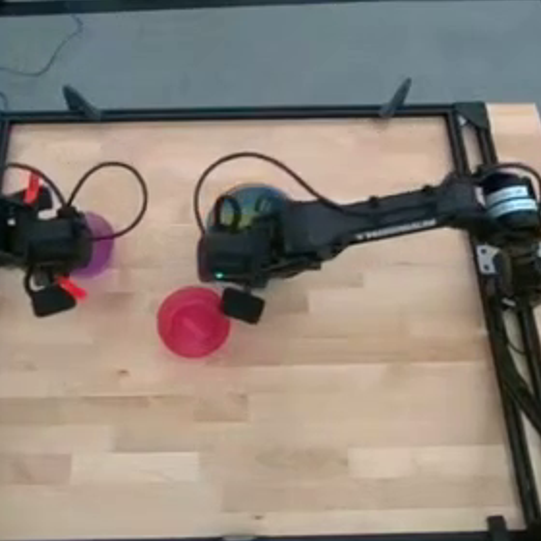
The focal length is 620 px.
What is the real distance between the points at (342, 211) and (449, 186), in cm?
11.9
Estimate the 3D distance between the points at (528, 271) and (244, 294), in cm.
40.5
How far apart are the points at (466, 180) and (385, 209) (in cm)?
9.3
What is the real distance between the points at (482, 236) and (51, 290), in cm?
57.3
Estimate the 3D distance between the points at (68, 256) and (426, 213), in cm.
42.9
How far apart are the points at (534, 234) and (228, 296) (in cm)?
39.6
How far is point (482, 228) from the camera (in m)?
0.69
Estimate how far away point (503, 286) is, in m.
0.90
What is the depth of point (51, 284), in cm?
88.4
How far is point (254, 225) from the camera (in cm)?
76.5
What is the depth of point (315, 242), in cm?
69.8
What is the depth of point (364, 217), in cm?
69.8
